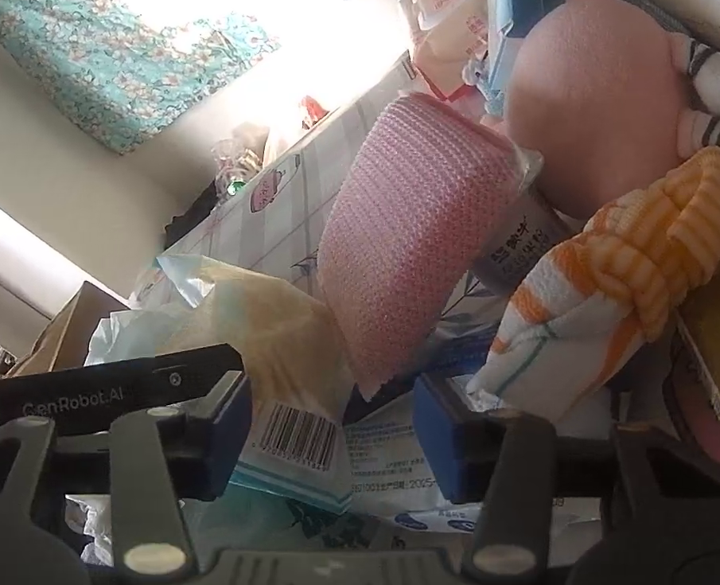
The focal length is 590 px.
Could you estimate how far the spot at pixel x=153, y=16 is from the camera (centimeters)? about 171.7 cm
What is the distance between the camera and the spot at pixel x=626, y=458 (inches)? about 3.1 in
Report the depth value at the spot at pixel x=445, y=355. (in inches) about 9.0 in
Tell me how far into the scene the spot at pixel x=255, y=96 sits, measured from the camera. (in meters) about 1.946 m
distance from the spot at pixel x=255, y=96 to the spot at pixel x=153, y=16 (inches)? about 17.8 in
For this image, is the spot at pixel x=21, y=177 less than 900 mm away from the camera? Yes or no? no
